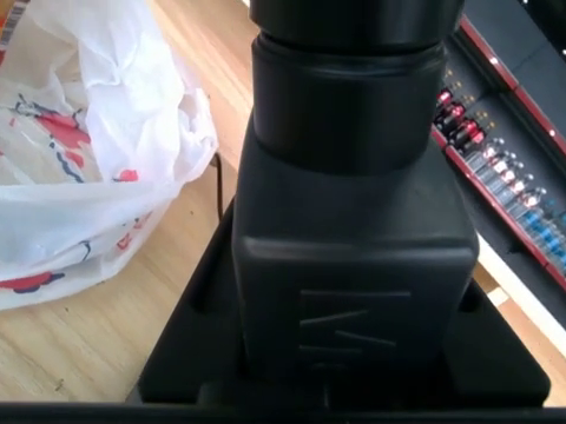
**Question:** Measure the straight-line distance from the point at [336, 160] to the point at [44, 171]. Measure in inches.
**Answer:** 10.4 in

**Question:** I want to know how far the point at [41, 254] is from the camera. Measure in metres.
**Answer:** 0.189 m

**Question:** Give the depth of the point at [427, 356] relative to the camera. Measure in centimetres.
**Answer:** 7.0 cm

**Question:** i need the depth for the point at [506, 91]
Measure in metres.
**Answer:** 1.964 m

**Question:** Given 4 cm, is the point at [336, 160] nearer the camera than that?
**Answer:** nope

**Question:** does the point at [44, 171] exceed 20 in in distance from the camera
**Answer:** nope

